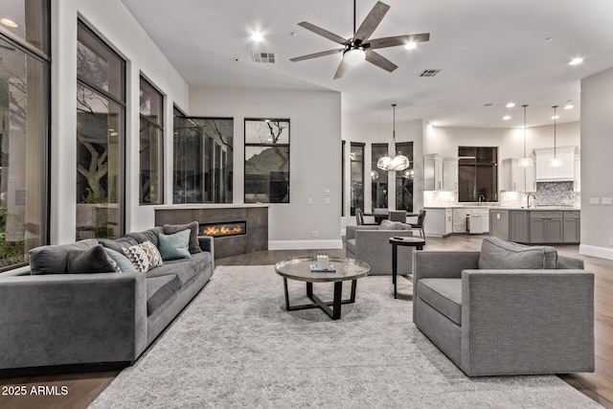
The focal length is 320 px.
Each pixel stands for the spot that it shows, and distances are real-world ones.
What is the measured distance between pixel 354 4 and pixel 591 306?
3813mm

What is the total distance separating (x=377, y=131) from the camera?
1021 cm

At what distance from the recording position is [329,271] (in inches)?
119

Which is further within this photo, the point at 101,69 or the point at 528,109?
the point at 528,109

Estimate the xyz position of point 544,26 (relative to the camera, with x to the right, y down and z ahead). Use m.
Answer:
(3.29, -2.46, 4.39)

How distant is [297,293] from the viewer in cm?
372

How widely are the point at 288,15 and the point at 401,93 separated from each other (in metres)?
3.98

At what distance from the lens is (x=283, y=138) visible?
7.26 m

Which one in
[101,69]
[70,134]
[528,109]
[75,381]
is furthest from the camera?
[528,109]

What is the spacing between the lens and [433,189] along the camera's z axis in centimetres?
961

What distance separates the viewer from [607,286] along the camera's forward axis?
406 cm

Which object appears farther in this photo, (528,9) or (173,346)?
(528,9)

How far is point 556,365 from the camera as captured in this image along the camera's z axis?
1.95 metres

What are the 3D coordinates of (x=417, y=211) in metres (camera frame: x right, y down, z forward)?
(3.42, 0.21, 9.82)

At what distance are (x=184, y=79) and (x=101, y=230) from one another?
4.09 metres

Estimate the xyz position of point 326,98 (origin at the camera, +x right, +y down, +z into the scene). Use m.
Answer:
(0.45, -2.43, 7.24)

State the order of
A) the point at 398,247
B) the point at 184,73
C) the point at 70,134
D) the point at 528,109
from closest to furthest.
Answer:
the point at 70,134
the point at 398,247
the point at 184,73
the point at 528,109

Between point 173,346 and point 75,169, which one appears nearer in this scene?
point 173,346

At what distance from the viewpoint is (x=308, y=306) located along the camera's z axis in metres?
3.19

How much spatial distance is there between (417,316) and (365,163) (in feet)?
25.7

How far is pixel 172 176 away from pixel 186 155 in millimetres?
844

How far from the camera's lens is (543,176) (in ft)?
30.9

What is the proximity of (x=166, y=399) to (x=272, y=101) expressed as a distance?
6394mm
